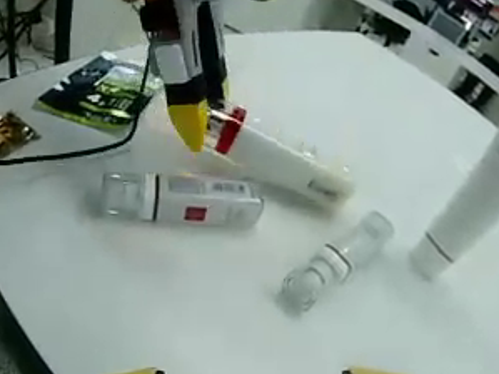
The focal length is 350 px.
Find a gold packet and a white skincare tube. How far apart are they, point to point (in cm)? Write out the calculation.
Gold packet: at (4, 134), depth ~ 26.2 cm
White skincare tube: at (262, 157), depth ~ 30.4 cm
Offset in the image plane ~ 24.2 cm
Depth offset = 30.4 - 26.2 = 4.2 cm
Total distance = sqrt(offset in the image plane**2 + depth offset**2) = sqrt(24.2**2 + 4.2**2) = 24.6 cm
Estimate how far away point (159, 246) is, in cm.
24.3
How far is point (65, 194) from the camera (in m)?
0.245
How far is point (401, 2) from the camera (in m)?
2.922
